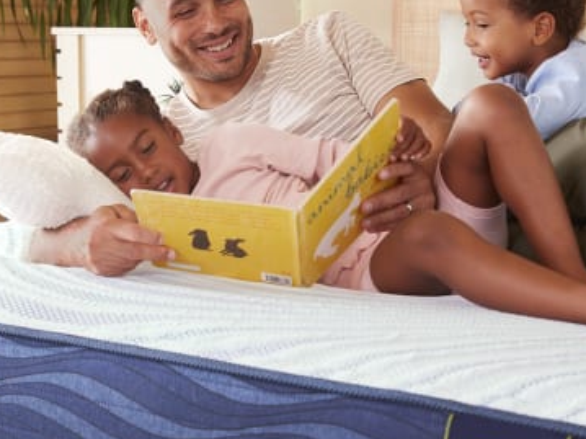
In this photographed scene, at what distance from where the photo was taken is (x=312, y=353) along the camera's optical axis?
1334 millimetres

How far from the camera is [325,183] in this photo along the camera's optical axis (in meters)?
1.52

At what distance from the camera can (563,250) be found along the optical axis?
1.63 metres

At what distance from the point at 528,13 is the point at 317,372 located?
0.93 metres

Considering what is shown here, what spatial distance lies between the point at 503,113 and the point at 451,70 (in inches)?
63.8

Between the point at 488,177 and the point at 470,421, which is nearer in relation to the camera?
the point at 470,421

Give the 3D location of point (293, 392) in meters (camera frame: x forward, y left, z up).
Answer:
(1.32, 0.00, -0.18)

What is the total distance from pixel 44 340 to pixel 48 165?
350 millimetres

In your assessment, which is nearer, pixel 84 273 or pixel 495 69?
pixel 84 273

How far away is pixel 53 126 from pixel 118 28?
63.1 inches

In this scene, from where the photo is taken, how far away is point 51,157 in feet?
5.88

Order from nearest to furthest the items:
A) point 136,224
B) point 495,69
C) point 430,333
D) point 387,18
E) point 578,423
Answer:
point 578,423 < point 430,333 < point 136,224 < point 495,69 < point 387,18

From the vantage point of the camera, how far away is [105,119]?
1.90 metres

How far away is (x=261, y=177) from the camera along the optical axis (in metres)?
1.90

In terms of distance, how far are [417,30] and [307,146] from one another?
5.93 ft

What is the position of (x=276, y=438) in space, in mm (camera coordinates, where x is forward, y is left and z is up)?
(1319, 17, -226)

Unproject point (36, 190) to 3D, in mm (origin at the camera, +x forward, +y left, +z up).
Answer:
(1746, 350, 40)

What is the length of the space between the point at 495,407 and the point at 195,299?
18.3 inches

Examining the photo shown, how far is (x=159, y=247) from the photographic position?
165cm

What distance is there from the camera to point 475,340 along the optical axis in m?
1.33

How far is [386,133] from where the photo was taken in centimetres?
160

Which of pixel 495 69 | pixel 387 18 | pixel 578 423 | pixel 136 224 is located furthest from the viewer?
pixel 387 18

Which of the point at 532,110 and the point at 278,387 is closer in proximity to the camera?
the point at 278,387
